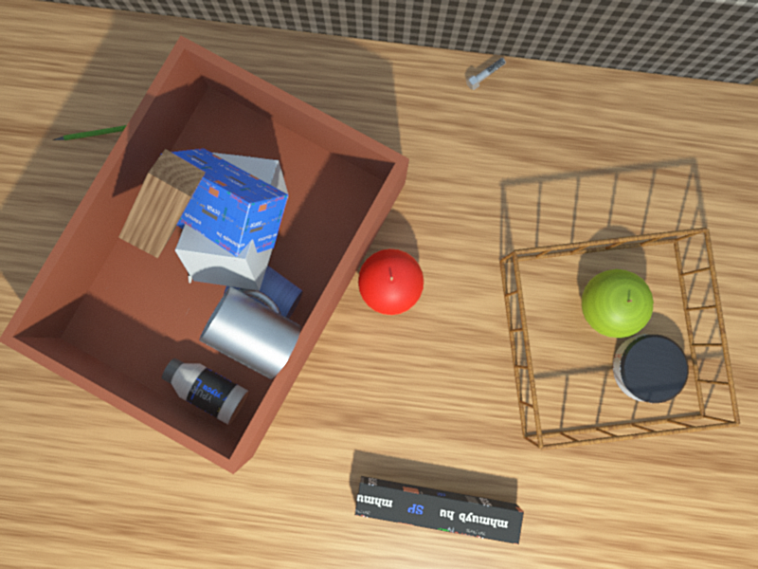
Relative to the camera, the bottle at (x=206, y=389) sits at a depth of 84 cm.
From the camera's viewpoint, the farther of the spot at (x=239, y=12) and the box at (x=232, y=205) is the spot at (x=239, y=12).
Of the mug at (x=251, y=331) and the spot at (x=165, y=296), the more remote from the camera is the spot at (x=165, y=296).
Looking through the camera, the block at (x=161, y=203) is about 73 cm away.
